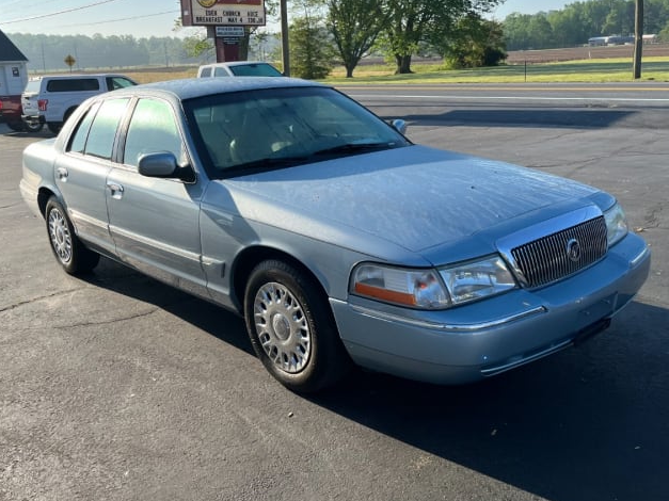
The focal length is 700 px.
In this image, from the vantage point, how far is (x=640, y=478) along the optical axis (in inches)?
122

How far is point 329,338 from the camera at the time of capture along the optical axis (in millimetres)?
3604

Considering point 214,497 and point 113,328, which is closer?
point 214,497

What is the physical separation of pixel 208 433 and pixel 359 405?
2.69 ft

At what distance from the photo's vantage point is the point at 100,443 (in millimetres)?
3526

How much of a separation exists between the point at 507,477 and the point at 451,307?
30.5 inches

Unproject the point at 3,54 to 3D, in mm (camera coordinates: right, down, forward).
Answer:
(-18742, -11093, 38724)

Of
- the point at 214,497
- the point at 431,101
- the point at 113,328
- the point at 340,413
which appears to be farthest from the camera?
the point at 431,101

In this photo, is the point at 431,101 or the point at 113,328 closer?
the point at 113,328

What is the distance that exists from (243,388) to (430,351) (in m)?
1.33

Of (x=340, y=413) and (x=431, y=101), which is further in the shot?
(x=431, y=101)

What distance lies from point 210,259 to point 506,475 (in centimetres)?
206

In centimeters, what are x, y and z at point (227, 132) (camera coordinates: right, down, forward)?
(-70, -77, 455)

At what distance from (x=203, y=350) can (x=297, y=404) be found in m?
1.01

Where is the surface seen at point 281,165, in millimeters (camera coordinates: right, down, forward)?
(-334, -531, 4375)

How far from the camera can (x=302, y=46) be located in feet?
178

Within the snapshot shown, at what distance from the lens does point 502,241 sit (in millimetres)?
3345

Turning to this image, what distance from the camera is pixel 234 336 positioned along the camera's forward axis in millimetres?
4808

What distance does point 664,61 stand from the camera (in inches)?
1704

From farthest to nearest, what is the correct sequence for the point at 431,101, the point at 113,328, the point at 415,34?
the point at 415,34
the point at 431,101
the point at 113,328

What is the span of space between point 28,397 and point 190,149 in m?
1.77

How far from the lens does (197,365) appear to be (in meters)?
4.38

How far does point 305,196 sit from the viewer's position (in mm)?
3824
